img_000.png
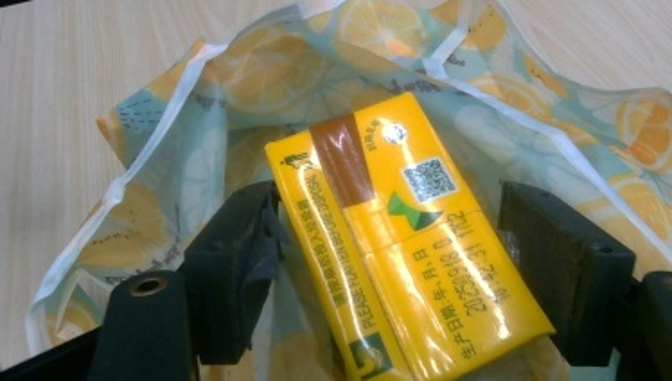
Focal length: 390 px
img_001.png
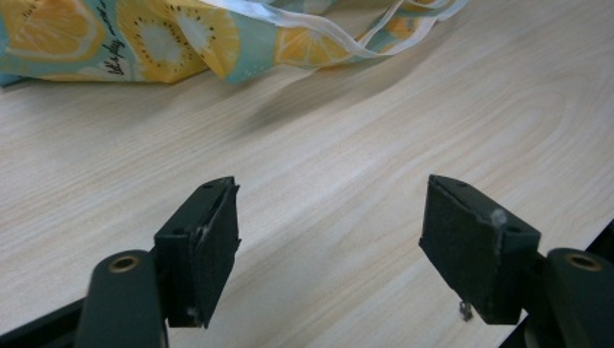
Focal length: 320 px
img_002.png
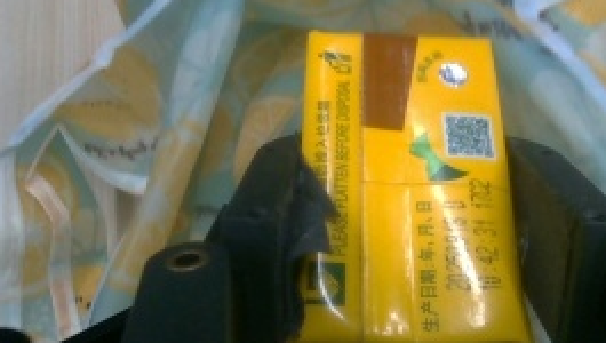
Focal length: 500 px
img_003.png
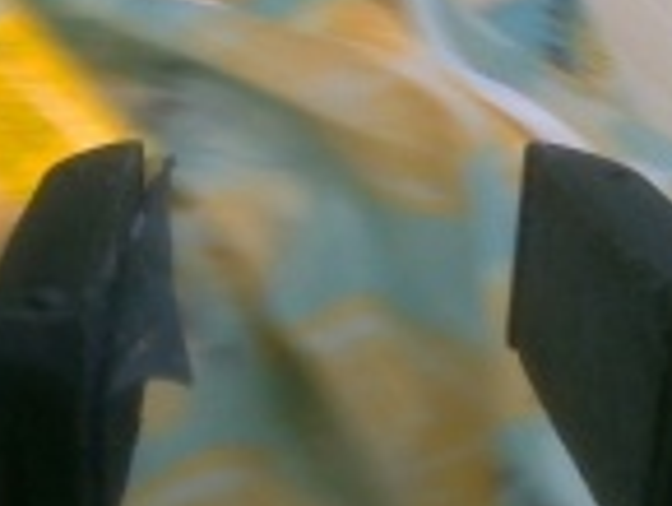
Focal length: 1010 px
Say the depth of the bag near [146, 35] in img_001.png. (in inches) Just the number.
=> 5.5
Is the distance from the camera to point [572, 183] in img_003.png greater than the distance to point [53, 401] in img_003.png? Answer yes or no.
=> Yes
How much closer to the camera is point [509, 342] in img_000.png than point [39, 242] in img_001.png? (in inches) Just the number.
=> 2.1
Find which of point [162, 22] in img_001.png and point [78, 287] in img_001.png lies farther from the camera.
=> point [162, 22] in img_001.png
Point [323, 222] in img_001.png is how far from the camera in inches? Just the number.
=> 5.4
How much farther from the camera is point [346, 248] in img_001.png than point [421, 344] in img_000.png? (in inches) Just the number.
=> 2.0
